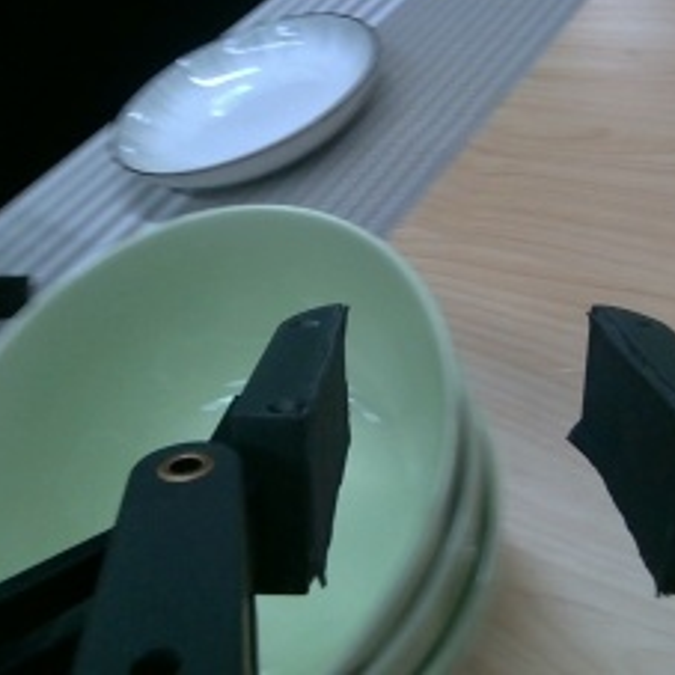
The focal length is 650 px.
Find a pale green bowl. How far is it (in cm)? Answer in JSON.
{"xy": [102, 382], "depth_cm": 18.7}
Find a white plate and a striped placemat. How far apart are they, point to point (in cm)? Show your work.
White plate: at (242, 105), depth: about 44.7 cm
Striped placemat: at (465, 16), depth: about 45.5 cm
Offset in the image plane: about 16.9 cm
Depth offset = 45.5 - 44.7 = 0.8 cm
Total distance = sqrt(offset in the image plane^2 + depth offset^2) = sqrt(16.9^2 + 0.8^2) = 16.9 cm
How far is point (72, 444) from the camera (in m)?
0.183
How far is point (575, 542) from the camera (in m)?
0.203
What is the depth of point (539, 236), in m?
0.294
